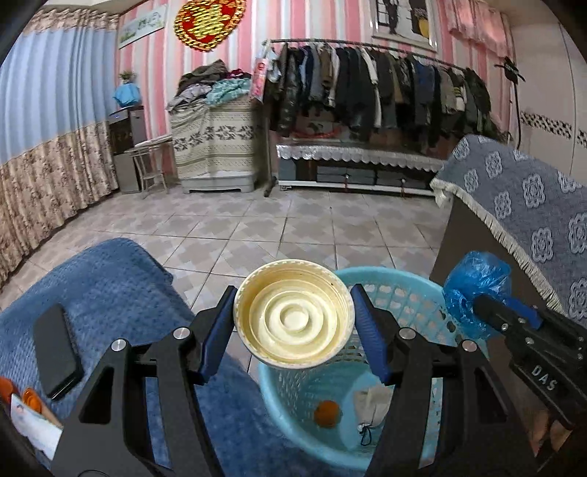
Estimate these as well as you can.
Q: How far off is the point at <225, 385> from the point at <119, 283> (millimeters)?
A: 219
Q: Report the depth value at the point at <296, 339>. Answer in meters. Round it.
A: 0.10
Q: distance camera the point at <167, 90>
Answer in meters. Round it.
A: 1.87
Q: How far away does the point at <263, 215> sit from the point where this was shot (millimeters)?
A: 1573
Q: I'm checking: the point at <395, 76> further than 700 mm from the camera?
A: yes
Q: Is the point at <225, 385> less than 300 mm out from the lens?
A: yes
